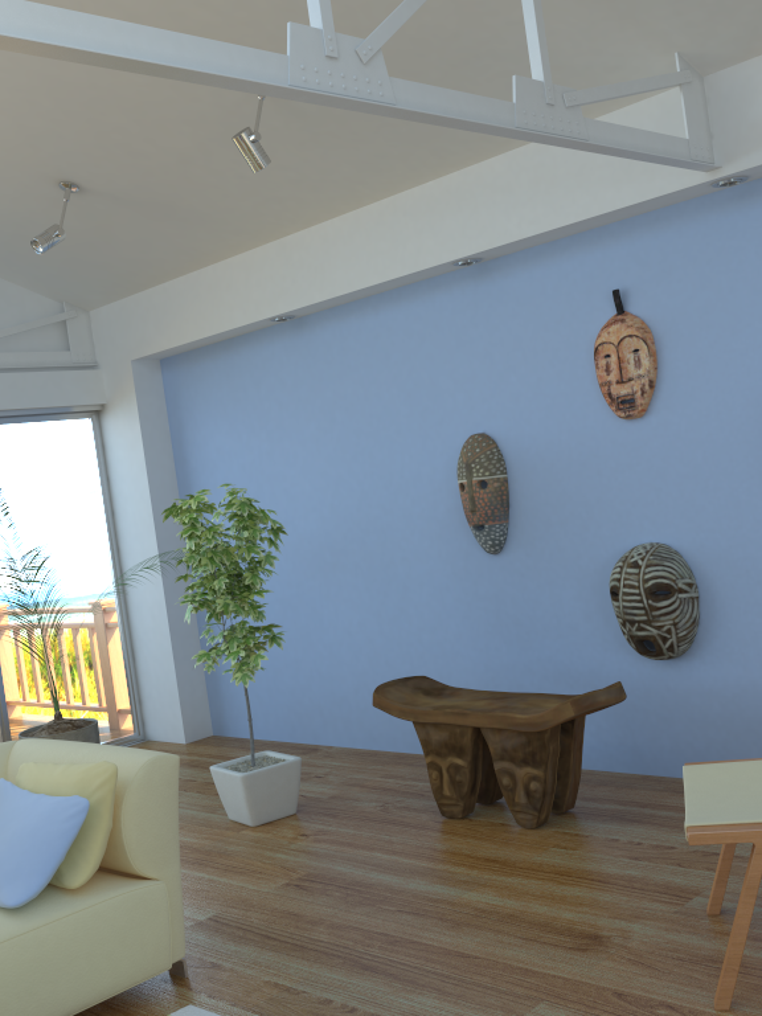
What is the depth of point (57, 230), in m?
5.323
